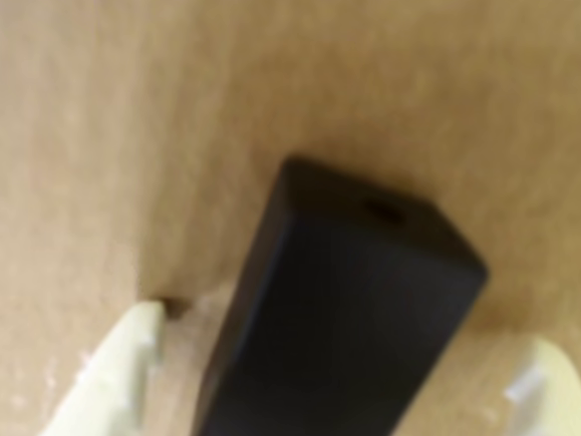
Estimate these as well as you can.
- What's the distance between the spot at pixel (518, 322) and the spot at pixel (337, 435), in cm? Leave out the unit.
= 3.3
- What's the distance between the spot at pixel (10, 276) and the spot at pixel (371, 64), in cm? Leave out the unit.
= 5.6
- What's the distance between the spot at pixel (506, 177) and the spot at pixel (548, 139), in cm? Leave out the unit.
= 0.7
- How far is the spot at pixel (506, 177) from where the picture was taken, in cm? Leave out the unit.
= 11.5
- Is the camera more than 26cm away from the spot at pixel (518, 322)? True or false?
= False
